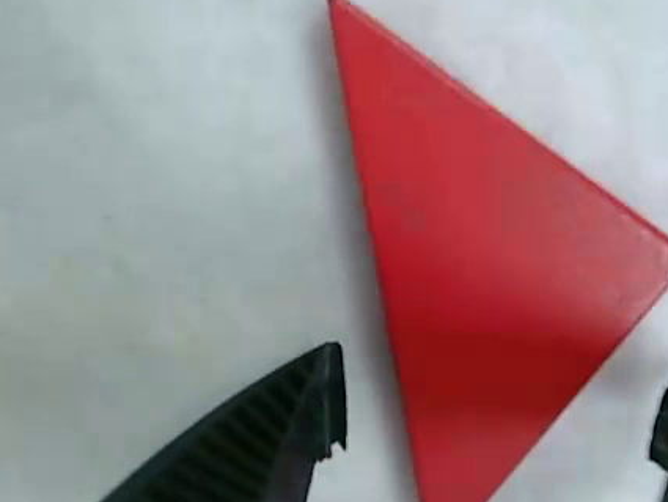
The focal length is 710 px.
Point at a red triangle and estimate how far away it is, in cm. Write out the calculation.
Pixel: (486, 241)
Edge pixels: (377, 276), (649, 223)
Apparent size = sqrt((649 - 377)**2 + (276 - 223)**2) = 277 px
Actual size ~ 4.3 cm
Depth = focal length * actual size / apparent size = 710 * 4.3 / 277 = 11.0 cm
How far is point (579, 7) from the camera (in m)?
0.108
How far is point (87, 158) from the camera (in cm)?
11.6
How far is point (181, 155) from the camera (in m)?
0.116
